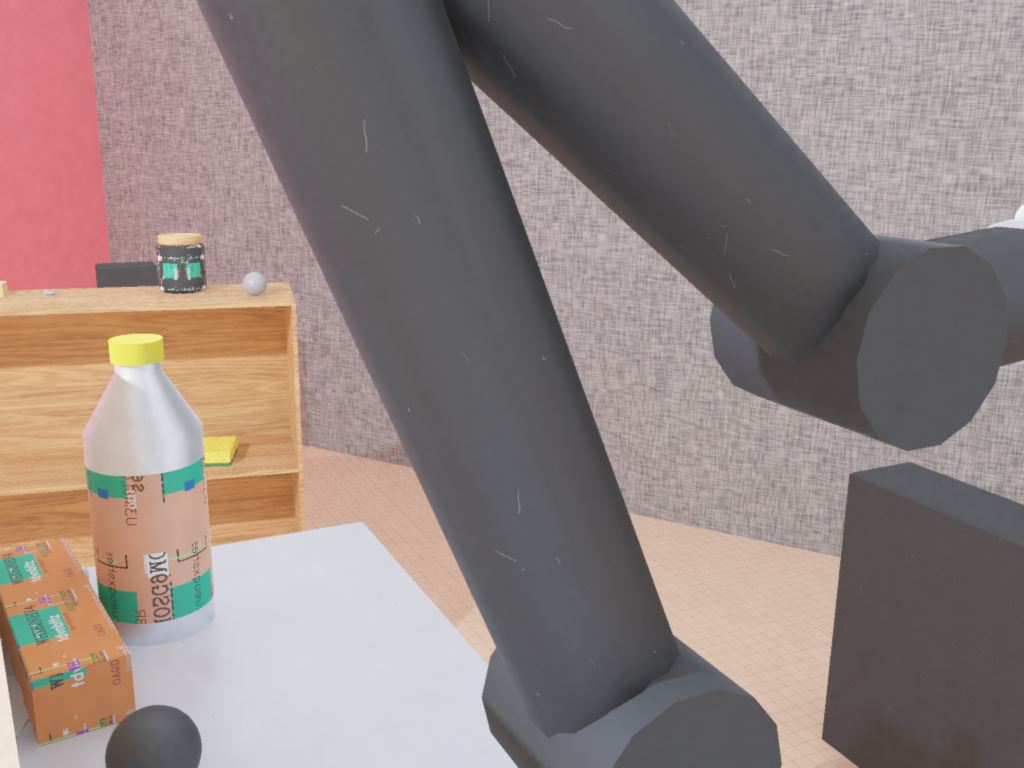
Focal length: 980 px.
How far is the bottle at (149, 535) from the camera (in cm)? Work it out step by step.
Physical span ≈ 18.9 cm
Endpoints: (134, 334), (158, 644)
Span in the image = √((158 − 134)² + (644 − 334)²) = 311 px
Depth = focal length × physical span ÷ span in the image = 980 × 18.9 ÷ 311 = 59.6 cm
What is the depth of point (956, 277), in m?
0.29
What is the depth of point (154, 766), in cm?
43.9
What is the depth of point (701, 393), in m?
3.04
